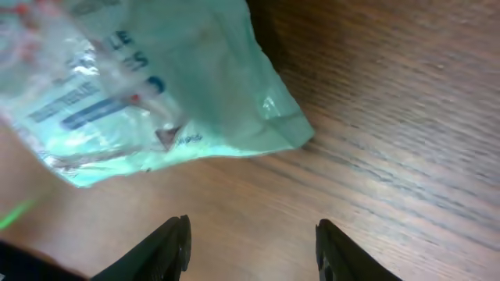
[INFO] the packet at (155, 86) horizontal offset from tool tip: 0.022 metres left
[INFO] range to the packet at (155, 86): 0.062 metres
